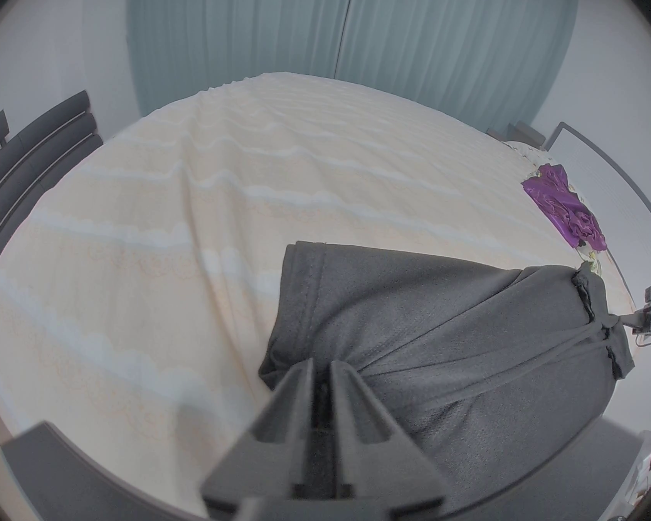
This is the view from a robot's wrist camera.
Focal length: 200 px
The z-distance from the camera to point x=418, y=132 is 38.1 centimeters.
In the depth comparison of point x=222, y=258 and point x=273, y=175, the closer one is point x=222, y=258.
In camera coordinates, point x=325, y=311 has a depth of 9.8 centimeters.
